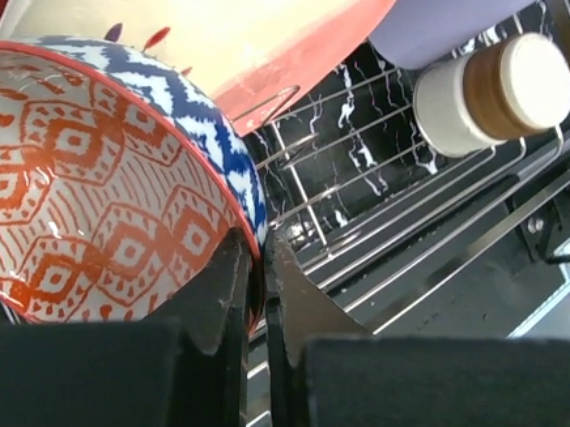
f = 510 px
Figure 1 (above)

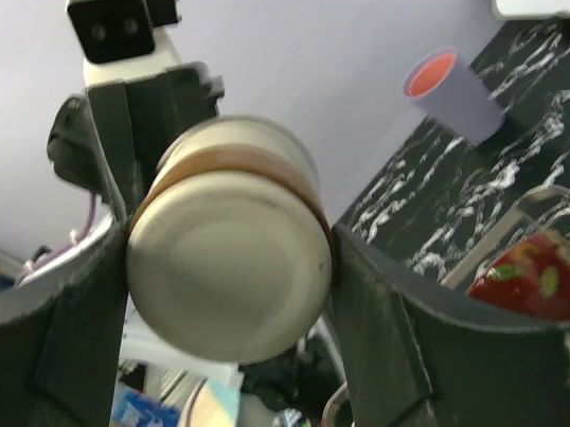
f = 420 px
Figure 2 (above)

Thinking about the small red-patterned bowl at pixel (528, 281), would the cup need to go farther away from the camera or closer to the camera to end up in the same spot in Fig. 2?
closer

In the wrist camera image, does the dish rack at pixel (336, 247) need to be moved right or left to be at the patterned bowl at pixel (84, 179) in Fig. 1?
left

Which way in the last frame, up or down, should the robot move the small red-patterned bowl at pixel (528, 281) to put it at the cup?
up

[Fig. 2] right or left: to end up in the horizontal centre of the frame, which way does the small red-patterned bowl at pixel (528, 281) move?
left

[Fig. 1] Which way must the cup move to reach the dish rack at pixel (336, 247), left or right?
left

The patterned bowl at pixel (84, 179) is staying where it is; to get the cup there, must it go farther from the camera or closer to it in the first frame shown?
closer

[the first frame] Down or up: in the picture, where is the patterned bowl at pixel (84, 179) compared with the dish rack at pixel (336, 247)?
up

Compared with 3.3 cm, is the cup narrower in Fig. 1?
no

